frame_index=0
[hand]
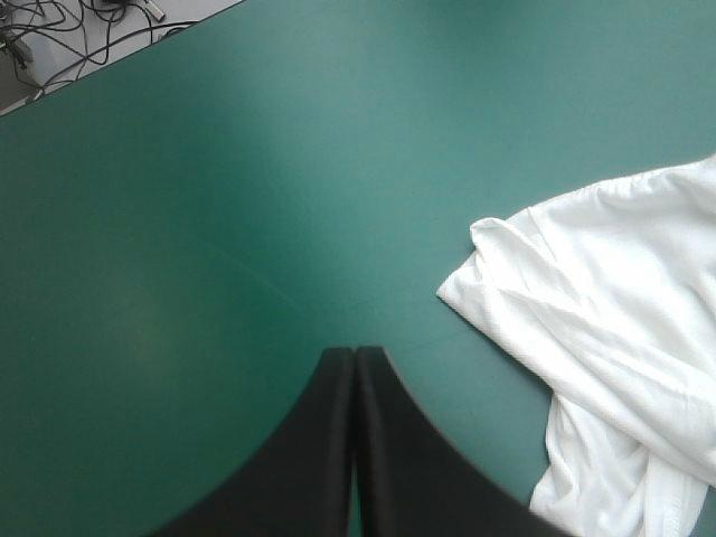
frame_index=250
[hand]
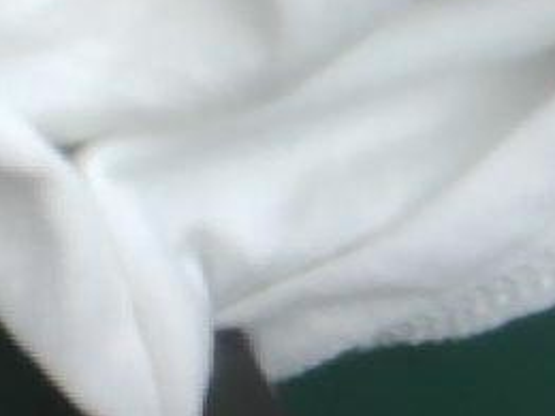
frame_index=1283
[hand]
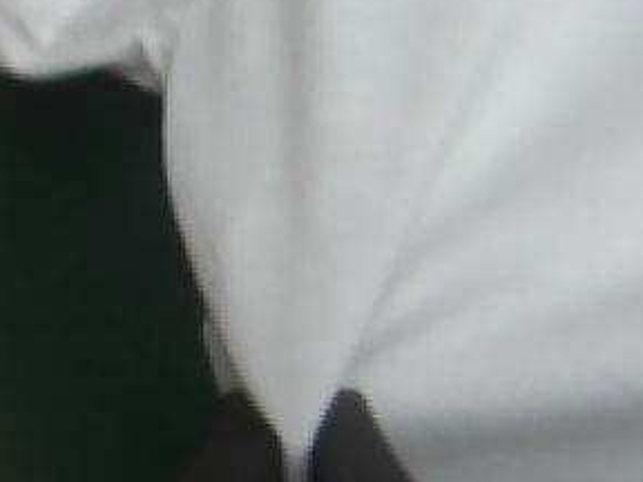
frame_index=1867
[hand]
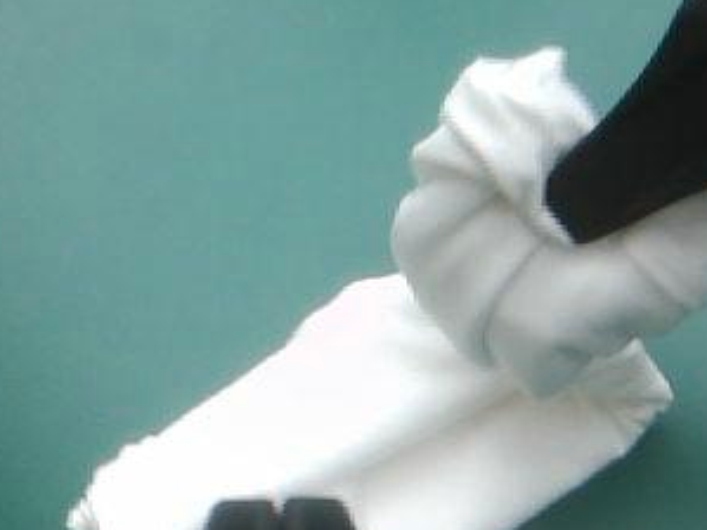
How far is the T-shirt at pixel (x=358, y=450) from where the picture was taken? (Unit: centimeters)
Approx. 48.1 centimetres.
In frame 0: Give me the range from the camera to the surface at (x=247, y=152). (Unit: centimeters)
Approx. 45.7 centimetres.
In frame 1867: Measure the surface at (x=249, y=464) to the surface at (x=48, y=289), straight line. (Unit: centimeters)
Approx. 13.6 centimetres.
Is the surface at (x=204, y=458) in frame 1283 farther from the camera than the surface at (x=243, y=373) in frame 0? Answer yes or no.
No.
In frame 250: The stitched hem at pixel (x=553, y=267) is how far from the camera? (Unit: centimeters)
Approx. 11.7 centimetres.
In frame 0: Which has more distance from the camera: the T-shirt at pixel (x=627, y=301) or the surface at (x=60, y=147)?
The surface at (x=60, y=147).
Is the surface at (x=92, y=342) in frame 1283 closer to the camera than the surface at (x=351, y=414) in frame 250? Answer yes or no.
No.
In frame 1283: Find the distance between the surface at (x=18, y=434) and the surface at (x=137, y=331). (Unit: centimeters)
Approx. 3.3 centimetres.
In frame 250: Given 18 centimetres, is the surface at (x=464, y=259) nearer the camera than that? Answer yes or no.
Yes.
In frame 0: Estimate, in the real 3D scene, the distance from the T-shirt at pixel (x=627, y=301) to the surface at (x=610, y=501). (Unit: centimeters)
Approx. 11.7 centimetres.
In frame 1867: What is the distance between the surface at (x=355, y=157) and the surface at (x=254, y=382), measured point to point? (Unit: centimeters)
Approx. 12.6 centimetres.
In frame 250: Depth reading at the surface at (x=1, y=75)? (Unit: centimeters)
Approx. 10.1 centimetres.
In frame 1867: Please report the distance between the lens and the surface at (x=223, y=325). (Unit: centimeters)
Approx. 52.2 centimetres.
